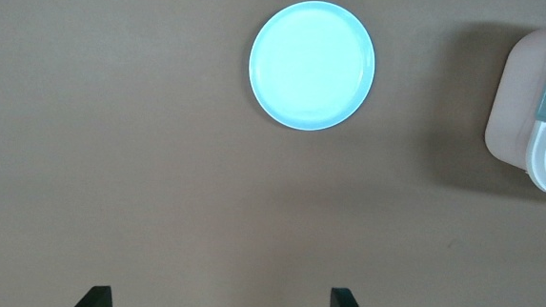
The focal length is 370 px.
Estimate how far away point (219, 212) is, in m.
0.620
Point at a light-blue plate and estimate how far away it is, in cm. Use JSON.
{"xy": [312, 57], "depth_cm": 55.5}
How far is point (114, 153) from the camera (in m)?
0.600
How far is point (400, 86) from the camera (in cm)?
56.7
